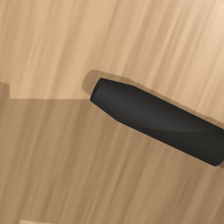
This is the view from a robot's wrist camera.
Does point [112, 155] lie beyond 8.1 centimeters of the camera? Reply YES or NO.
YES.
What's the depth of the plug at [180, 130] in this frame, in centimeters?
10.9 centimeters.
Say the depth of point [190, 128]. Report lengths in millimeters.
110 millimeters.
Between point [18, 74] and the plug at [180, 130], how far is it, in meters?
0.036 meters.
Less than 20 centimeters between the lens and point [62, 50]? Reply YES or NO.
YES.
